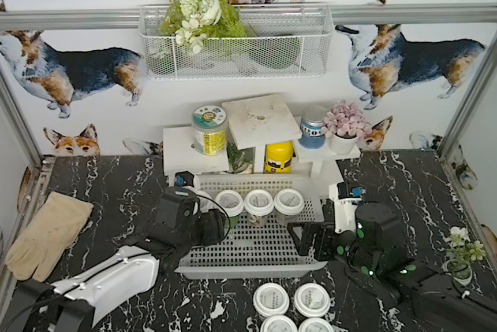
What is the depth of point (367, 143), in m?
1.267
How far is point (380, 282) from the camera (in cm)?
65.4
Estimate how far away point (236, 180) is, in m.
1.061
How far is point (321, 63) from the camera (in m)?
0.961
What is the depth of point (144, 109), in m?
1.139
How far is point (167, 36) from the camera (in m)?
0.856
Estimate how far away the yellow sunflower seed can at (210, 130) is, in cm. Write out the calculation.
Endpoints: (210, 104), (210, 156)
True size ~ 11.9 cm
Size in the image = 156 - 104 = 52 px
Focal length ~ 430 px
Distance from the camera = focal length * true size / size in the image = 430 * 11.9 / 52 = 98.4 cm
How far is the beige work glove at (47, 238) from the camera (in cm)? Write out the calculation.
Endpoints: (16, 279), (78, 198)
True size ~ 24.7 cm
Size in the image = sqrt((78 - 16)**2 + (279 - 198)**2) = 102 px
Distance from the camera = focal length * true size / size in the image = 430 * 24.7 / 102 = 104.1 cm
